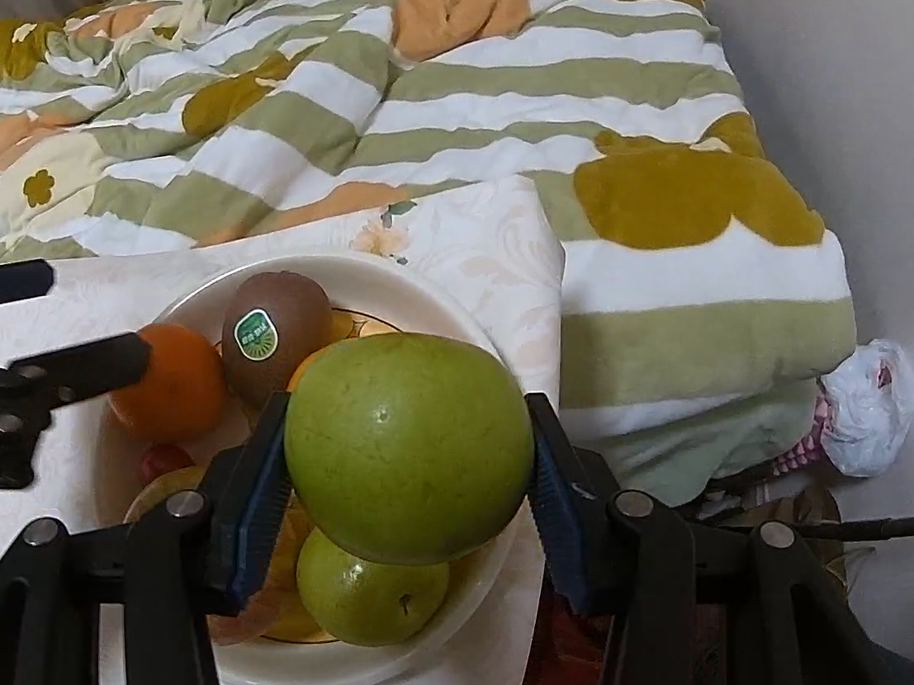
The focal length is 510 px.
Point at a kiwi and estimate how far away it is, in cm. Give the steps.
Location: (277, 316)
Edge pixels: (225, 373), (315, 283)
Size in pixels = sqrt((315 - 225)^2 + (373 - 283)^2) = 127 px
True size: about 5.7 cm
Depth = focal length * true size / size in pixels = 510 * 5.7 / 127 = 22.9 cm
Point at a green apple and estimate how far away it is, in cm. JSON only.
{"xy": [369, 603], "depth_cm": 14.0}
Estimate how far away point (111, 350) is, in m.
0.144
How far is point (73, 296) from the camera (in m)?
0.307
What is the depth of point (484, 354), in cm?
9.7
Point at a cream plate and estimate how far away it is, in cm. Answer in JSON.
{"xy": [373, 286], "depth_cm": 23.3}
